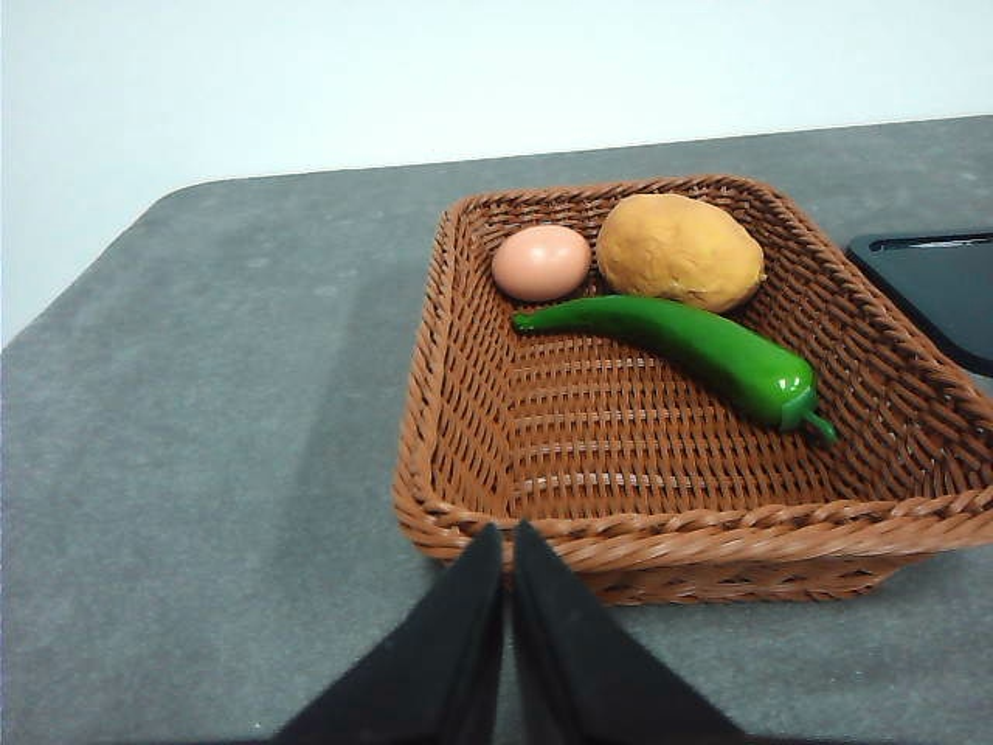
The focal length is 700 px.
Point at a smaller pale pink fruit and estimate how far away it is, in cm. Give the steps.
Position in the image: (543, 263)
Edge pixels: (492, 263), (590, 263)
Span in the image = 590 - 492 = 98 px
Real span ~ 5.6 cm
Distance = focal length * real span / span in the image = 700 * 5.6 / 98 = 40.0 cm
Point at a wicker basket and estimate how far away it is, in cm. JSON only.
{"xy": [464, 449], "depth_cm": 26.5}
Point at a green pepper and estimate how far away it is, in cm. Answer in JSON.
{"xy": [698, 345], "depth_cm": 32.0}
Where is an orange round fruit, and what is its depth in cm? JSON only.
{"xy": [678, 250], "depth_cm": 35.9}
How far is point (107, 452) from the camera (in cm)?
33.9
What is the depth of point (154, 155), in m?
0.680
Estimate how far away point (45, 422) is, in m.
0.362
